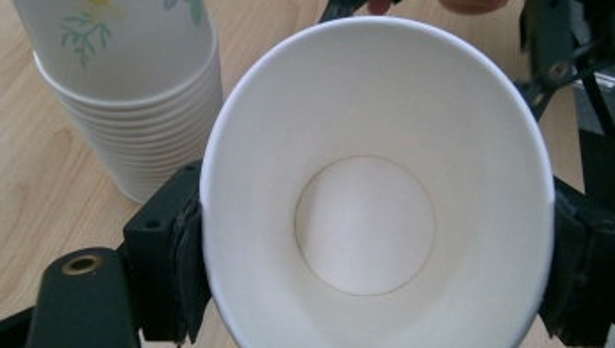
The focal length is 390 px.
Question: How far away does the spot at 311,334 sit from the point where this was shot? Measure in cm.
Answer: Roughly 8.9 centimetres from the viewpoint.

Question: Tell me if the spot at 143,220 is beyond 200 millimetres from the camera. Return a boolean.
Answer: False

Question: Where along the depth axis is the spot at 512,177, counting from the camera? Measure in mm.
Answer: Close to 84 millimetres.

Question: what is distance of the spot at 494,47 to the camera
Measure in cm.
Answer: Depth: 33.7 centimetres.

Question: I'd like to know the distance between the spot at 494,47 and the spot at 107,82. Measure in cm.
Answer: ~31.7 centimetres

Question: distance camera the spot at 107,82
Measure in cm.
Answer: That's 14.4 centimetres.

